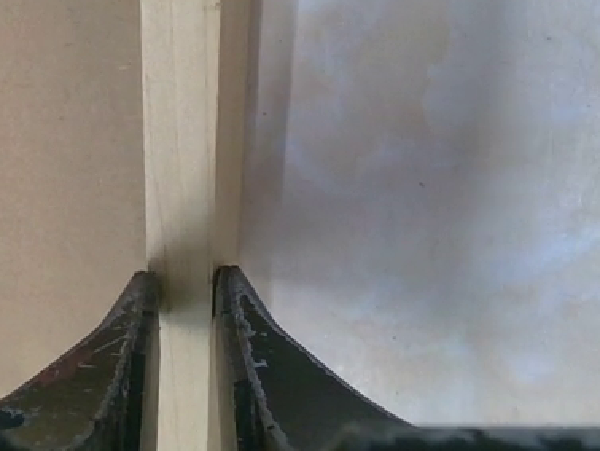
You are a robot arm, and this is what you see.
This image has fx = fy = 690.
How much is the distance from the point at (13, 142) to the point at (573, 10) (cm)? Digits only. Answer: 12.0
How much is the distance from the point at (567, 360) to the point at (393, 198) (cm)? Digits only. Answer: 4.7
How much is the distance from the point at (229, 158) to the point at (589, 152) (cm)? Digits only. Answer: 6.4
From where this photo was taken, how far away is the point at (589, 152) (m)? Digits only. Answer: 0.121
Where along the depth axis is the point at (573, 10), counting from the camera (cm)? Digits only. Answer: 11.0
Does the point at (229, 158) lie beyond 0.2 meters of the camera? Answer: No.
